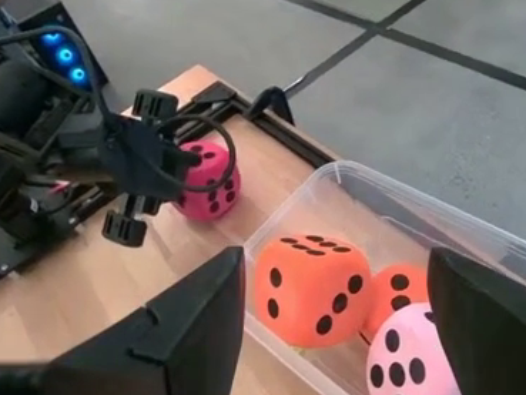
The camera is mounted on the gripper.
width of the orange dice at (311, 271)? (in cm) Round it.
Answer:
10cm wide.
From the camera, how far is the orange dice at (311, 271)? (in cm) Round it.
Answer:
It's 37cm away.
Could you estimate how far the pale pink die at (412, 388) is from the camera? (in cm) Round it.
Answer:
The camera is 32cm from the pale pink die at (412, 388).
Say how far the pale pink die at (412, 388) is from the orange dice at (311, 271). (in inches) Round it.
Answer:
The distance is about 4in.
